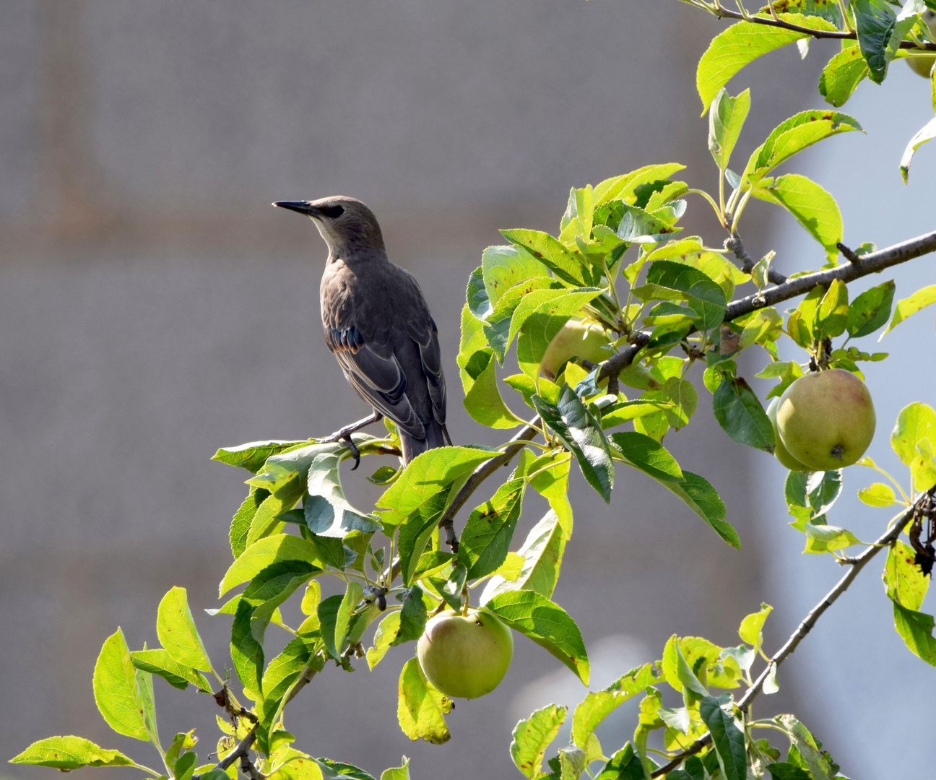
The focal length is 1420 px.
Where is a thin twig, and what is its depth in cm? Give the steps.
Pixel: (802, 628)
Edges: (661, 774), (929, 493)
Span in pixels = √((929 − 661)² + (774 − 493)²) = 388 px
Real span ≈ 23.7 cm
Distance = focal length × real span / span in pixels = 1420 × 23.7 / 388 = 86.7 cm
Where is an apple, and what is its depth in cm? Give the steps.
Pixel: (827, 419)
Edges: (810, 470), (841, 369)
Span in pixels = √((841 − 810)² + (470 − 369)²) = 106 px
Real span ≈ 6.3 cm
Distance = focal length × real span / span in pixels = 1420 × 6.3 / 106 = 84.4 cm
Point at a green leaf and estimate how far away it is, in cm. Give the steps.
Pixel: (744, 50)
Edges: (695, 79), (817, 16)
Span in pixels = √((817 − 695)² + (79 − 16)²) = 137 px
Real span ≈ 8.5 cm
Distance = focal length × real span / span in pixels = 1420 × 8.5 / 137 = 88.1 cm
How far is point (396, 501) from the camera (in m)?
0.818
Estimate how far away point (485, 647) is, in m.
0.865
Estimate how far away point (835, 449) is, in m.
0.854
